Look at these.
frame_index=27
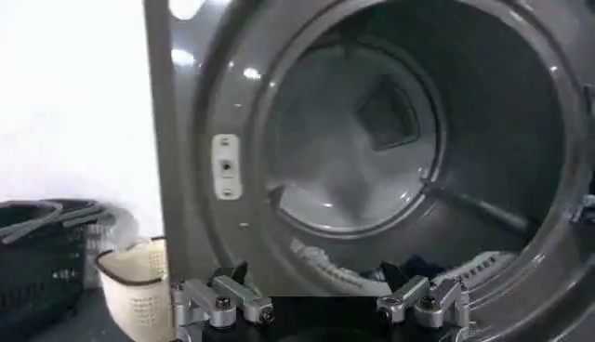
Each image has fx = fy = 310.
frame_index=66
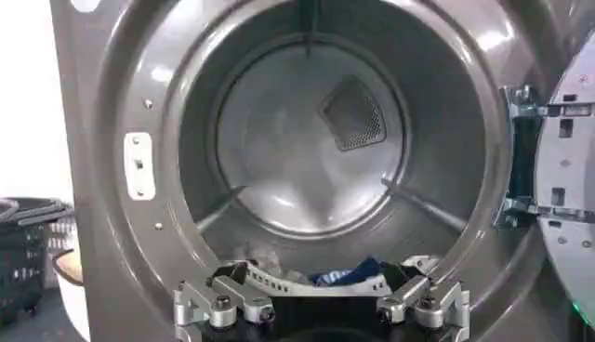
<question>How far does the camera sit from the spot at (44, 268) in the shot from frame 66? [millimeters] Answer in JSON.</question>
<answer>{"value_mm": 65}</answer>
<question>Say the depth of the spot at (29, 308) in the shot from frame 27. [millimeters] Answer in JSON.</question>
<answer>{"value_mm": 57}</answer>
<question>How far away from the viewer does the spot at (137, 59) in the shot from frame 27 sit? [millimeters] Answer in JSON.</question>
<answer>{"value_mm": 68}</answer>
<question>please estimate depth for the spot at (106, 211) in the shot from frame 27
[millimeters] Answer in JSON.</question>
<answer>{"value_mm": 74}</answer>
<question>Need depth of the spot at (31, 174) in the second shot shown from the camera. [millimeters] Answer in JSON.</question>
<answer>{"value_mm": 68}</answer>
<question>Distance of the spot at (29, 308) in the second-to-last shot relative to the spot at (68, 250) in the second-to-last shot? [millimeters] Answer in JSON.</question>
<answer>{"value_mm": 12}</answer>
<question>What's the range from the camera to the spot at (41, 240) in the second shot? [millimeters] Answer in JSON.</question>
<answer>{"value_mm": 64}</answer>
